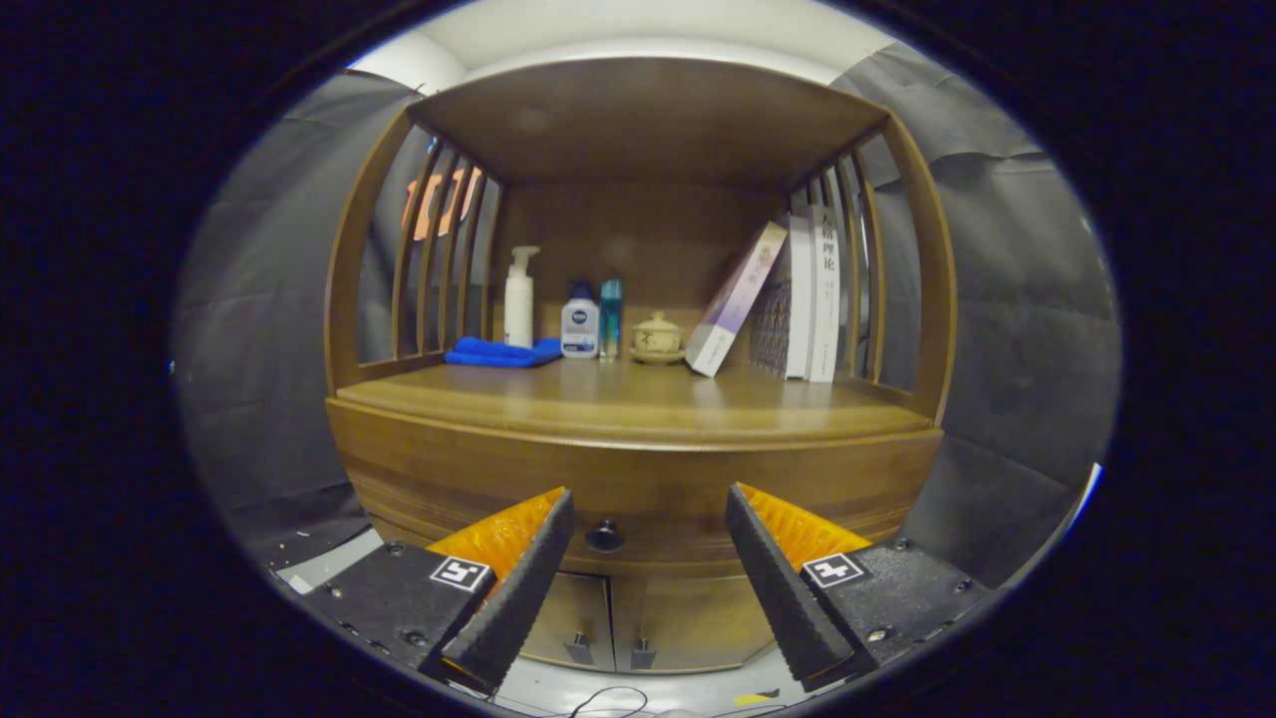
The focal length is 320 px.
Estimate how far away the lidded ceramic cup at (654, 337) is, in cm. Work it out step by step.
True size: about 7.8 cm
Opposite edges: (632, 335), (685, 340)
Apparent size = sqrt((685 - 632)^2 + (340 - 335)^2) = 53 px
Depth = focal length * true size / apparent size = 320 * 7.8 / 53 = 47.1 cm
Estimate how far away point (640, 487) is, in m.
0.19
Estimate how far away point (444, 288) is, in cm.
38.0
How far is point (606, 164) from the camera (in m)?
0.42
